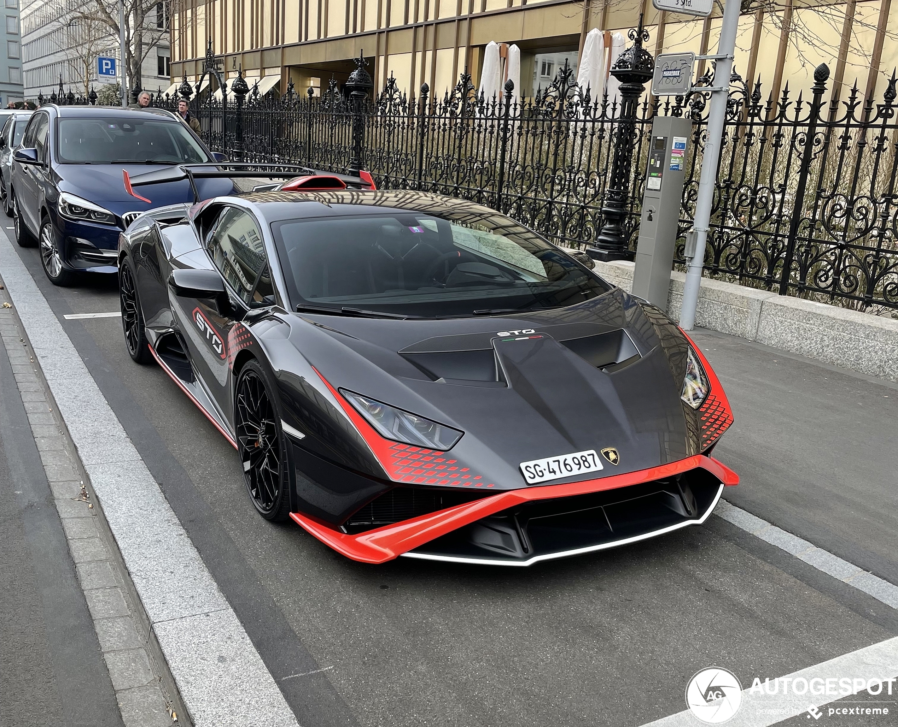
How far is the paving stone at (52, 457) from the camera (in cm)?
472.7
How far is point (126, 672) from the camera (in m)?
2.92
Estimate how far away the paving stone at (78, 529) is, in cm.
392.6
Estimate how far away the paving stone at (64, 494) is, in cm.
432.8
